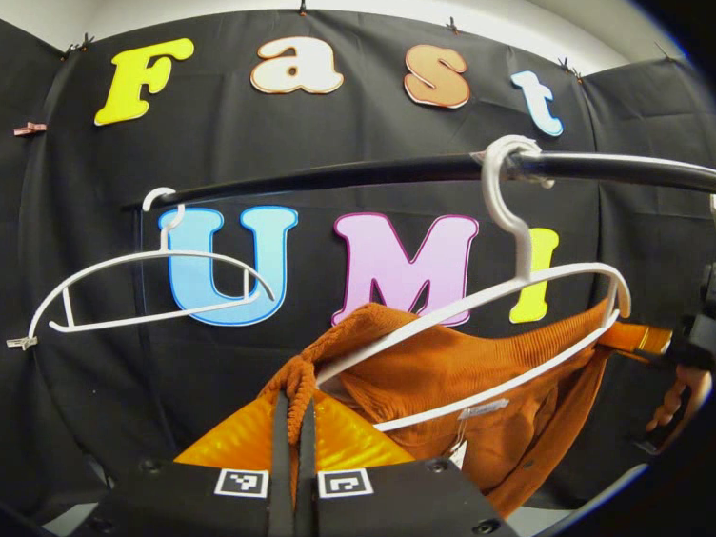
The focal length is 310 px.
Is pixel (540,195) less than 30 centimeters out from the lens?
Nope.

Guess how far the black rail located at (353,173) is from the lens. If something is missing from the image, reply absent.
Roughly 19.1 centimeters.

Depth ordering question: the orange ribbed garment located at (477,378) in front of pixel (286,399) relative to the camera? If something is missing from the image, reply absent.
Nope.

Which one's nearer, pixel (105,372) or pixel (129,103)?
Pixel (129,103).

